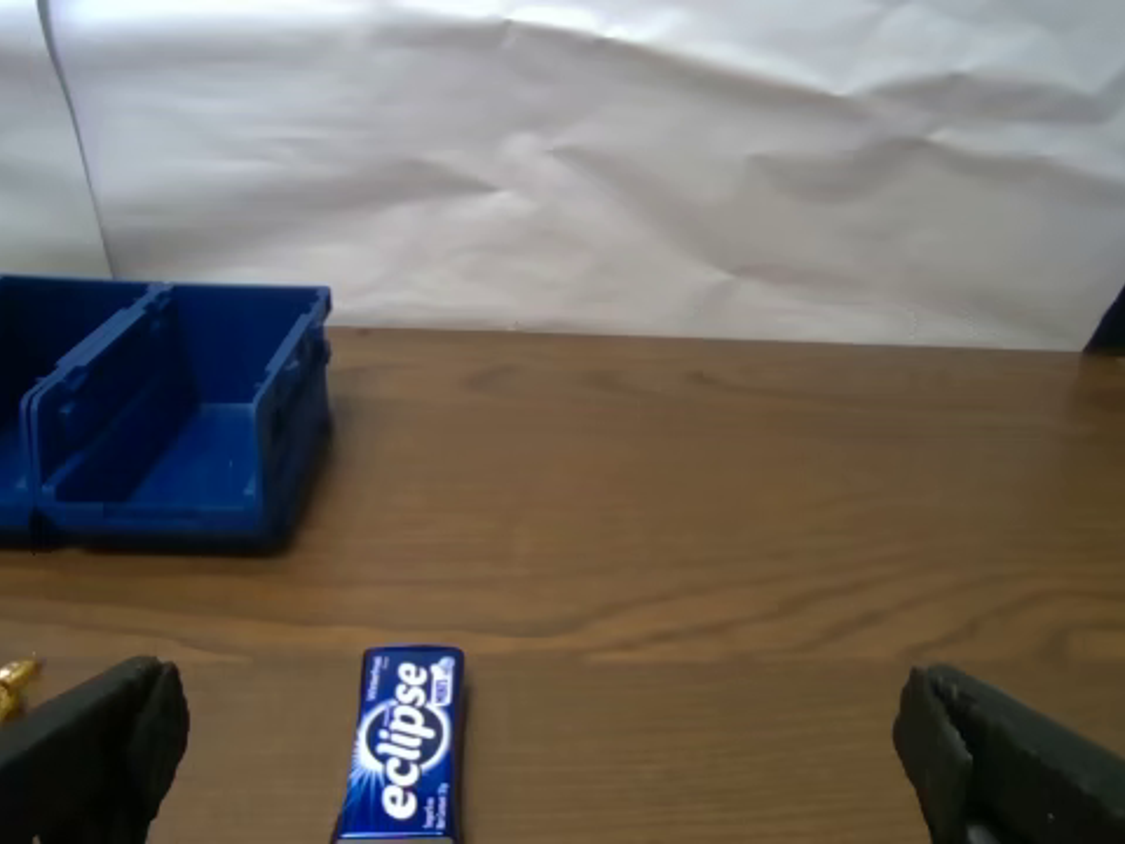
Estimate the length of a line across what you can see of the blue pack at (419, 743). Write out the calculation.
Actual size ≈ 3.6 cm
Opposite edges: (354, 742), (460, 744)
Size in the image = √((460 - 354)² + (744 - 742)²) = 106 px
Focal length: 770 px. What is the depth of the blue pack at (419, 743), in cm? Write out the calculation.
Distance = focal length · actual size / size in the image = 770 · 3.6 / 106 = 26.2 cm
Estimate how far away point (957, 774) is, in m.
0.079
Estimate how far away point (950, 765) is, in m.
0.081
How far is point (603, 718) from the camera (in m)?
0.301
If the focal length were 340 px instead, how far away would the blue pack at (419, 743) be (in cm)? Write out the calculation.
Distance = focal length · actual size / size in the image = 340 · 3.6 / 106 = 11.5 cm
